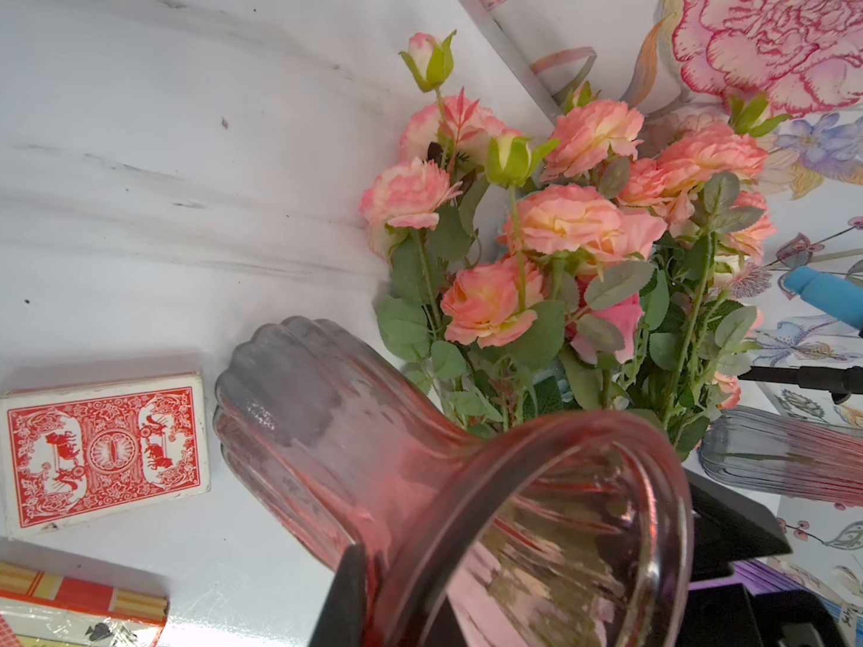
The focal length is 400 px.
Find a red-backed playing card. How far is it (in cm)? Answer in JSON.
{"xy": [101, 448], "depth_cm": 20.7}
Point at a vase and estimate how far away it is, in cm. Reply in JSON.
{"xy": [762, 451], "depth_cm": 49.1}
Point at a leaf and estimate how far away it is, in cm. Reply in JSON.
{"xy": [624, 278], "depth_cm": 23.1}
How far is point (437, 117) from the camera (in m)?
0.27
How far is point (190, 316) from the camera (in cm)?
24.1
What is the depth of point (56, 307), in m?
0.21
